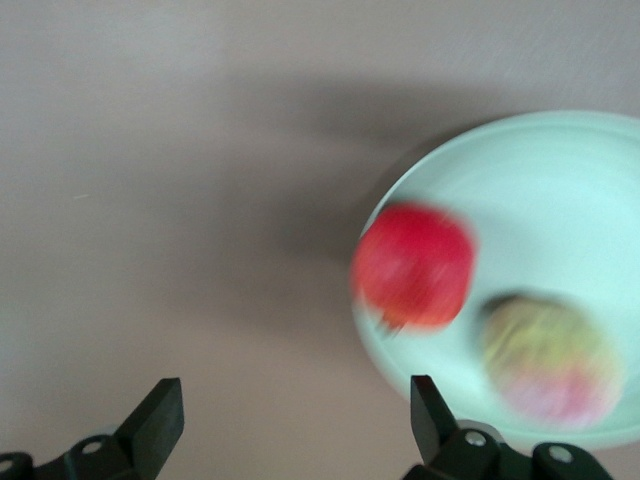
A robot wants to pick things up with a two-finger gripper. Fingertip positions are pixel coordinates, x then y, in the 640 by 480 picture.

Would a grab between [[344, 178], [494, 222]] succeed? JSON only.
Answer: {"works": false, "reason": "slips"}

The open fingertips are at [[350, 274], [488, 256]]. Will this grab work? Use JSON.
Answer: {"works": true}

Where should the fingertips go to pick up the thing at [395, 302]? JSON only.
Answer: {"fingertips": [[344, 243], [486, 289]]}

